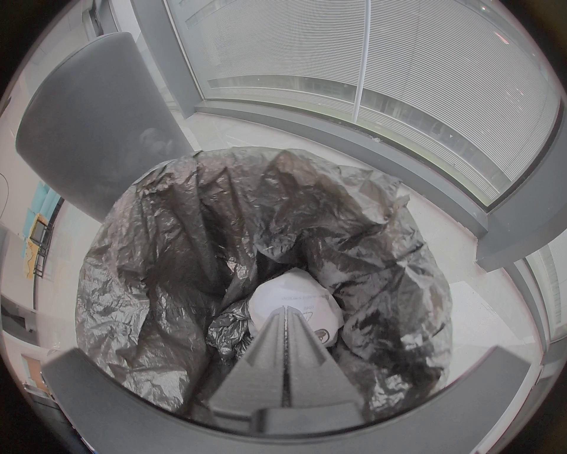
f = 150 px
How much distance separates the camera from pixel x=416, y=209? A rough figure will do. That's 0.30 metres.
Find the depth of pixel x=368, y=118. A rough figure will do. Depth: 0.35 metres.
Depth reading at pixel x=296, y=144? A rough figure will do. 0.45 metres, roughly.
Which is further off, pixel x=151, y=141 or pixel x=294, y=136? Pixel x=294, y=136.
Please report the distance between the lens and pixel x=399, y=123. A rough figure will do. Pixel x=399, y=123 sits about 0.30 metres away.
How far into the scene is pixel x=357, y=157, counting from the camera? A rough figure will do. Its depth is about 0.39 metres.
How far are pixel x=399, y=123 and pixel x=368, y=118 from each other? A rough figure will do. I get 0.09 metres.
